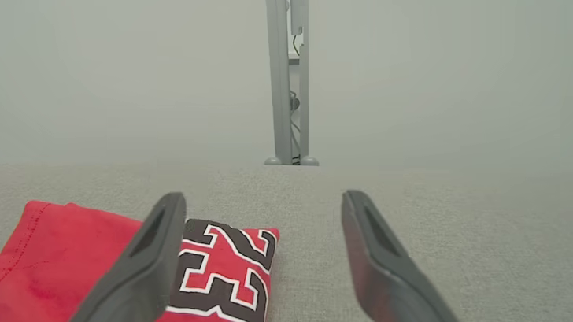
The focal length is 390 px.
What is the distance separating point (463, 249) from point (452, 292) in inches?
2.16

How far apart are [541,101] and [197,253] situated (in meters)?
0.676

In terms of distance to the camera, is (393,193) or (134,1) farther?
(134,1)

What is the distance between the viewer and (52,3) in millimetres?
742

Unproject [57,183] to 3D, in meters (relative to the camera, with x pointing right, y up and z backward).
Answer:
(-0.279, -0.028, -0.455)

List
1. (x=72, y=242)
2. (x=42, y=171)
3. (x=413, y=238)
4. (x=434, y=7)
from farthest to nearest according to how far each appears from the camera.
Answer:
(x=434, y=7) → (x=42, y=171) → (x=413, y=238) → (x=72, y=242)

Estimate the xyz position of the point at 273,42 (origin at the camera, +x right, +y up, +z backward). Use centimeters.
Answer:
(-2.5, 21.9, -72.3)

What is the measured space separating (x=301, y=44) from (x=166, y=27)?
25.9 cm

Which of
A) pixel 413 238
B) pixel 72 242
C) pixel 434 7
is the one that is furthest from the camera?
pixel 434 7

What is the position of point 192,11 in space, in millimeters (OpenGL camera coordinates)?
(-175, 278, -717)

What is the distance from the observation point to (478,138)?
0.730 metres

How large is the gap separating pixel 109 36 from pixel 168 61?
12.7cm

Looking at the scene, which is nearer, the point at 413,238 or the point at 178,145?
the point at 413,238

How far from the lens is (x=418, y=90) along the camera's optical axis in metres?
0.717

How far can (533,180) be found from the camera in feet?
1.414

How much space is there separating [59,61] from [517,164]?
3.030 ft

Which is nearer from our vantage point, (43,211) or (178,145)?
(43,211)

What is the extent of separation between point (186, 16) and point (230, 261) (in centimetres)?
59.9

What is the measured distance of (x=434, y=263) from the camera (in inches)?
11.91

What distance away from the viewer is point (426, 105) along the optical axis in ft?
2.375

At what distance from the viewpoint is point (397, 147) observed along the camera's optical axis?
766 millimetres

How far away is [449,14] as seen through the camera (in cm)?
66.2

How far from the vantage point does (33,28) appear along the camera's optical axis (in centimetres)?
76.7
